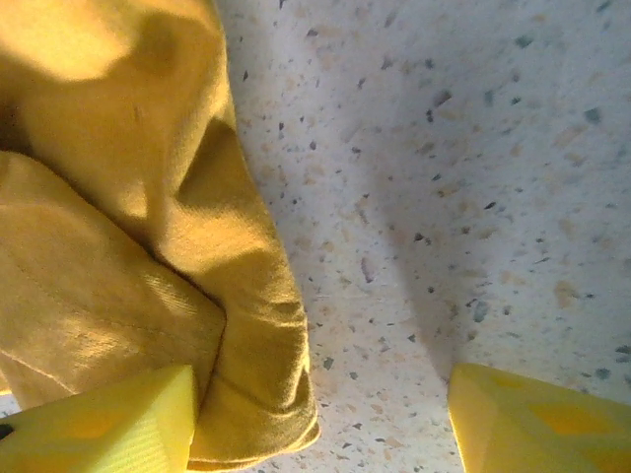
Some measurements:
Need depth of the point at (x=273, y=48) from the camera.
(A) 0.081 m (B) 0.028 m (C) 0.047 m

(A)

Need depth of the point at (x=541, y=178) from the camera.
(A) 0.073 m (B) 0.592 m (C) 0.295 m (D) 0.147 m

(A)

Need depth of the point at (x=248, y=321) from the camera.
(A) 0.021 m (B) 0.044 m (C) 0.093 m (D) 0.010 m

(C)

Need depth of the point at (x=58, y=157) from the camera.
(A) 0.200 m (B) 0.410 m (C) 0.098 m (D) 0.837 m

(C)

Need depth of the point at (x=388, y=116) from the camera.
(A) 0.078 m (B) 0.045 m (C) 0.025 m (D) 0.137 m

(A)

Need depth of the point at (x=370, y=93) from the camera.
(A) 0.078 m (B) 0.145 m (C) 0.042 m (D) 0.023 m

(A)

